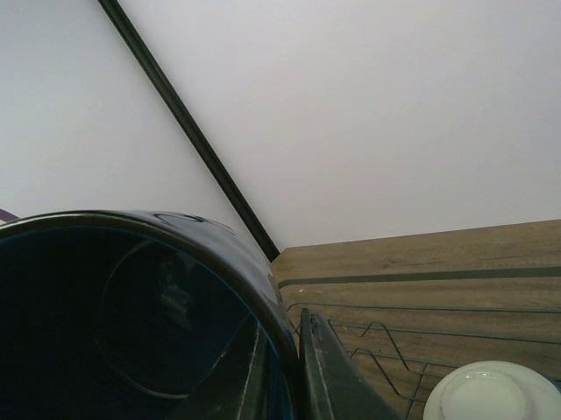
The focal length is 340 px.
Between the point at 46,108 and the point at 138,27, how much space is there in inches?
11.31

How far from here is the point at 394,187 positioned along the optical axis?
1.996ft

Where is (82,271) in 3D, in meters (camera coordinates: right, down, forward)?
(-0.074, 0.023, 0.128)

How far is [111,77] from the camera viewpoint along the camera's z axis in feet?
2.602

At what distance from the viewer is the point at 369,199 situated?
0.660 meters

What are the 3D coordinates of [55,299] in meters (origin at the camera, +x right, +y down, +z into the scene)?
(-0.080, 0.032, 0.121)

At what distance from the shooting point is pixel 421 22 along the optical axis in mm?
436

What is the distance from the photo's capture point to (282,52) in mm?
593

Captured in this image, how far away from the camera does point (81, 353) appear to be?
130 mm

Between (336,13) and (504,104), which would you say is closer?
(504,104)

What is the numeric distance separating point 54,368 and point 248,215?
32.56 inches

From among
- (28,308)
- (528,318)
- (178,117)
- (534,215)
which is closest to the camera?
(28,308)

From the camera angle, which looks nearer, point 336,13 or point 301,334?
point 301,334

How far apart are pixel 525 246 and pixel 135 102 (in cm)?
83.1

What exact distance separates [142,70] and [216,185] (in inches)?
13.30

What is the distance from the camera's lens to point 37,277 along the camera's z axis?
0.110 meters

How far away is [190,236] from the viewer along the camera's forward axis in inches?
2.91

